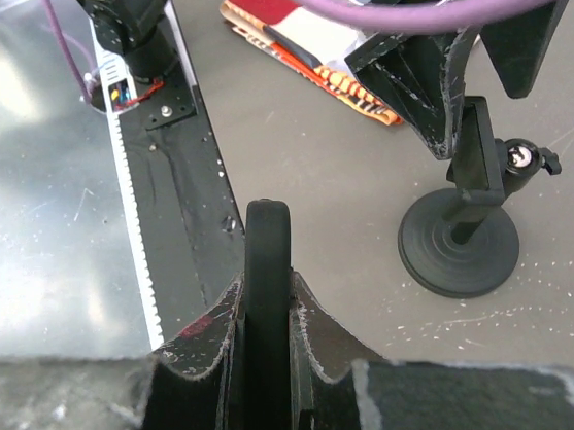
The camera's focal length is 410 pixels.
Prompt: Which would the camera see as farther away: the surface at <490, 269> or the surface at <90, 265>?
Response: The surface at <90, 265>.

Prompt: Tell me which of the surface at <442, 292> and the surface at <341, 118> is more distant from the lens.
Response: That would be the surface at <341, 118>.

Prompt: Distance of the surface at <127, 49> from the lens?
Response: 0.478 m from the camera.

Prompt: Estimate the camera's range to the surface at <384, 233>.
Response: Maybe 0.423 m.

